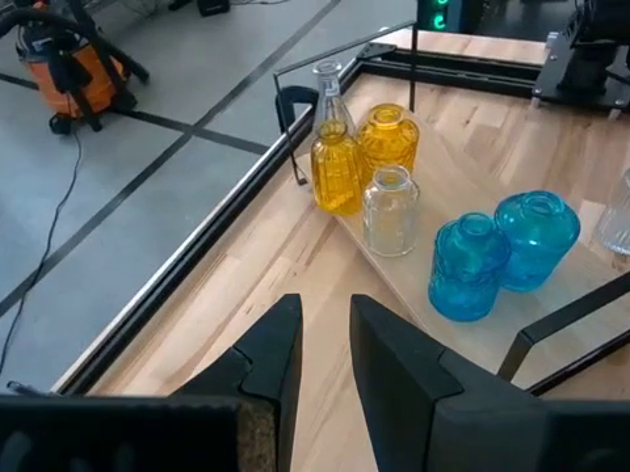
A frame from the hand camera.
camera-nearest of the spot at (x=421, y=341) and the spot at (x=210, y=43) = the spot at (x=421, y=341)
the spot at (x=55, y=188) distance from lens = 6.9ft
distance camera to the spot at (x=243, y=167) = 6.6ft
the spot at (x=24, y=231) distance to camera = 6.3ft
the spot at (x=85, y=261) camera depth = 5.8ft
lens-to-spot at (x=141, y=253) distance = 5.7ft
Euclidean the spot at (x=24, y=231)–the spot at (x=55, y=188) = 1.0ft
